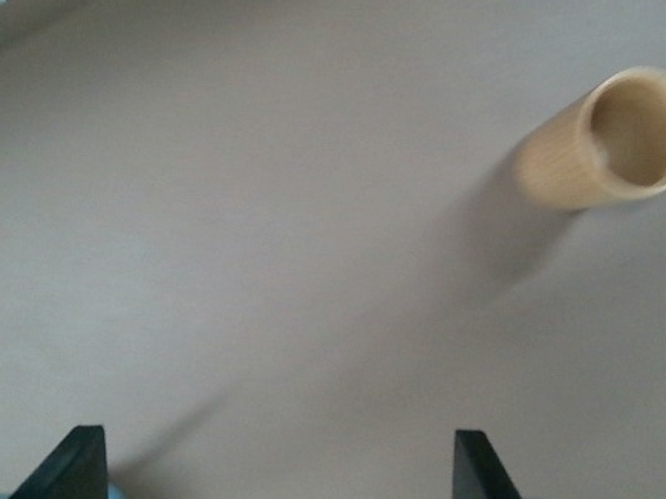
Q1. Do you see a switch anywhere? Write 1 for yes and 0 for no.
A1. 0

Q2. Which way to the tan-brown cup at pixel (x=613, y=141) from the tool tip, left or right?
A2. right

